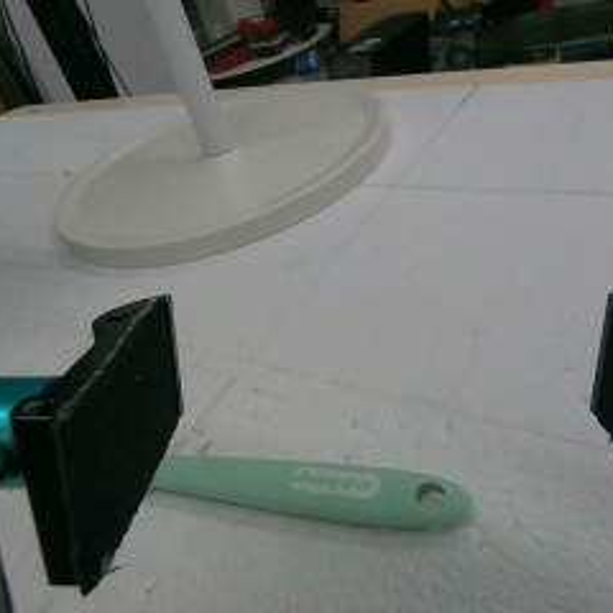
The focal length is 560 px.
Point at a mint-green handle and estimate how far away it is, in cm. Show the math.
Location: (371, 496)
Edges: (308, 517), (313, 464)
Size in pixels = √((313 - 308)² + (517 - 464)²) = 53 px
True size ≈ 1.3 cm
Distance = focal length · true size / size in pixels = 560 · 1.3 / 53 = 13.7 cm
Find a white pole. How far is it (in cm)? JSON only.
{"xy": [192, 95], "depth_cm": 31.3}
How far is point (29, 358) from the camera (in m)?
0.23
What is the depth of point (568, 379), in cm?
15.7
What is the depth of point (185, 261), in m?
0.27
